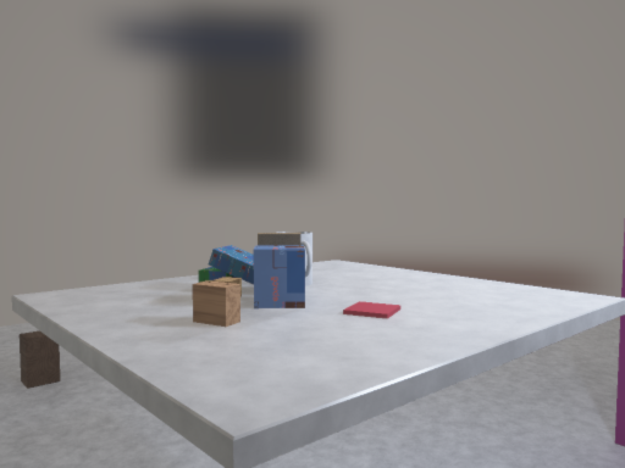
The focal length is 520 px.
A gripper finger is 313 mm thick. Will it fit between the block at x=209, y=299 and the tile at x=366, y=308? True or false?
False
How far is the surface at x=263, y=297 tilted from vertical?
Roughly 0°
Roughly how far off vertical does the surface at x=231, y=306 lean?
Roughly 0°
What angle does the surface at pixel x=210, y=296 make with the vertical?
Roughly 0°
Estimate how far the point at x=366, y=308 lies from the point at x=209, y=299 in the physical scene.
Roughly 242 mm
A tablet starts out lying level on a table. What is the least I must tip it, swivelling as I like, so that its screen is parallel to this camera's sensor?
Roughly 86°
